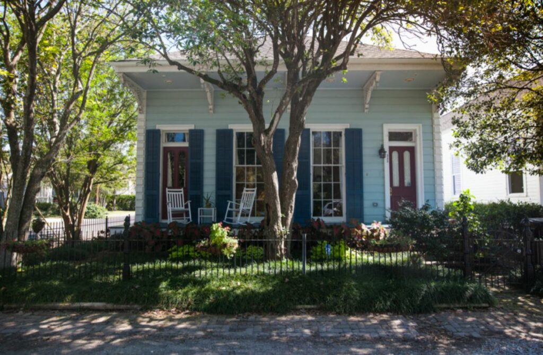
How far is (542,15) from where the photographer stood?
7.93m

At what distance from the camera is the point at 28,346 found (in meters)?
4.51

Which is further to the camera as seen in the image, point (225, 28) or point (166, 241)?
point (166, 241)

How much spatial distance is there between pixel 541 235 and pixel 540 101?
3056 millimetres

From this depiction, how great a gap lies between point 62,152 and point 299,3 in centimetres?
806

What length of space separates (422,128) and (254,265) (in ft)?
20.5

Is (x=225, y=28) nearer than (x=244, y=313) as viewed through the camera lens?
No

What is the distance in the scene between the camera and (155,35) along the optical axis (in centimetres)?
703

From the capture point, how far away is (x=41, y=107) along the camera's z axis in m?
9.78

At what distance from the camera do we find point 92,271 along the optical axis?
22.8 feet

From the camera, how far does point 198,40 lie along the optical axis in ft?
22.5

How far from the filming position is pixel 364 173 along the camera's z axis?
1035 centimetres

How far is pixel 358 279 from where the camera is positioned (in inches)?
247

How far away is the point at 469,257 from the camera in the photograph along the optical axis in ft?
21.9

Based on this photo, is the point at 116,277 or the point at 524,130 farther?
the point at 524,130

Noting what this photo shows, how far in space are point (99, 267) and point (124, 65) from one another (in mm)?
4840

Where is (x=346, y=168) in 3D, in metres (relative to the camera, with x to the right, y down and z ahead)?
(1.98, -0.24, 10.25)

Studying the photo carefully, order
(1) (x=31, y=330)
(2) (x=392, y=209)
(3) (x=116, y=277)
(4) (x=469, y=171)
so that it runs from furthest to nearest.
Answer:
(4) (x=469, y=171)
(2) (x=392, y=209)
(3) (x=116, y=277)
(1) (x=31, y=330)

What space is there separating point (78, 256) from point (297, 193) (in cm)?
539

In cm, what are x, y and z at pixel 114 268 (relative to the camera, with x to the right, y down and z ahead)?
(-290, 168, 713)

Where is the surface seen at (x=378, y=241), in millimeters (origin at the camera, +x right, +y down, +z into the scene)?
(2133, 1264, 7664)

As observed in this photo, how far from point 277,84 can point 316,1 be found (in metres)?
3.12

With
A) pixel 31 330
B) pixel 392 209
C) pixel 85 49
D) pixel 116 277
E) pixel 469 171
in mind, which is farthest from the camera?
pixel 469 171
